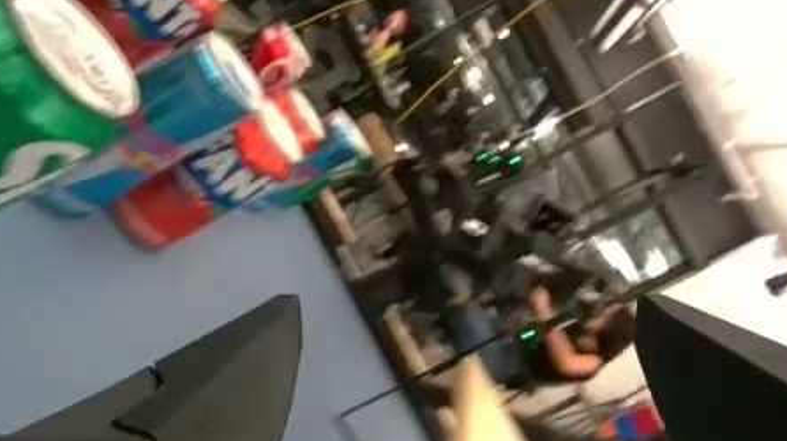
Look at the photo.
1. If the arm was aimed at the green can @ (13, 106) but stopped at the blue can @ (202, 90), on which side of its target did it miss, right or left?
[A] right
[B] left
A
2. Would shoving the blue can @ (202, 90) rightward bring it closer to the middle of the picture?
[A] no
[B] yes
B
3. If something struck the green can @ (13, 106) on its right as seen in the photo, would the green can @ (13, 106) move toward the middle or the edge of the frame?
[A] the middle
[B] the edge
B
